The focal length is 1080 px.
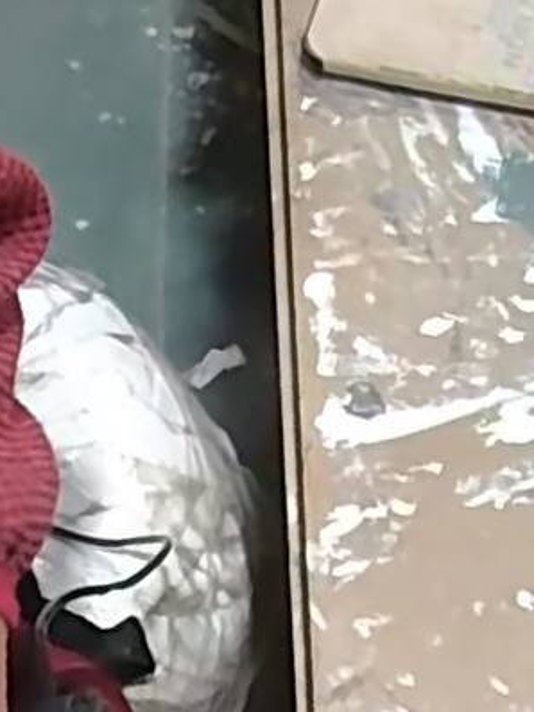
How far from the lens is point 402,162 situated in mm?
355

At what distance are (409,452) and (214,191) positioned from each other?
94.1cm

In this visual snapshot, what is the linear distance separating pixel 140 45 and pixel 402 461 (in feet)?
3.68

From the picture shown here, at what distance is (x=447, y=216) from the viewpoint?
34.7 cm

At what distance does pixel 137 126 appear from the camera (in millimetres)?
1323

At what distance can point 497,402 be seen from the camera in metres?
0.32

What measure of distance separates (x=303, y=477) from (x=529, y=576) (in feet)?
0.24

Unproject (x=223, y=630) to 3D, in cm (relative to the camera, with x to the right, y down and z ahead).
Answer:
(-2.0, 12.9, 52.6)

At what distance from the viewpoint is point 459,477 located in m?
0.32

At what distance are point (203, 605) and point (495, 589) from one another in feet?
0.78

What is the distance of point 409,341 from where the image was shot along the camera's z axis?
0.34m

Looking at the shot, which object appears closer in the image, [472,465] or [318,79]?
[472,465]

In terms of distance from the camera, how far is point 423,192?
1.151 ft

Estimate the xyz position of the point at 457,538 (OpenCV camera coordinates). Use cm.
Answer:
(5.5, 5.3, 31.3)

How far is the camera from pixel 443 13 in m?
0.36

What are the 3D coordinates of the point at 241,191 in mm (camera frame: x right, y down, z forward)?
(-29, -185, 1206)

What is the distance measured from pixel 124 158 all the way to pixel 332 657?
107.5 centimetres

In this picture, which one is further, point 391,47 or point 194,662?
point 194,662

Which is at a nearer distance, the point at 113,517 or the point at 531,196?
the point at 531,196

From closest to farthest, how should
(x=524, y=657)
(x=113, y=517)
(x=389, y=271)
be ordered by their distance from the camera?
(x=524, y=657), (x=389, y=271), (x=113, y=517)

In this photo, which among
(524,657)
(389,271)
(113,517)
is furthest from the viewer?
(113,517)

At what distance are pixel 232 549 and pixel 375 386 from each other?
0.752 ft

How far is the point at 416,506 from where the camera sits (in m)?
0.32
